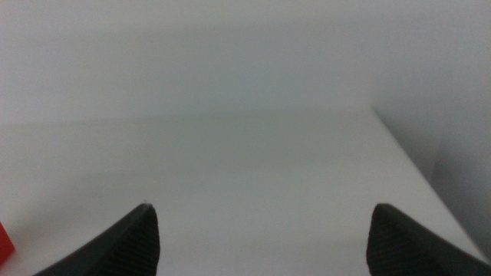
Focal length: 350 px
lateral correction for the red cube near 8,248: Left
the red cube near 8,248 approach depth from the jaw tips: 19 cm
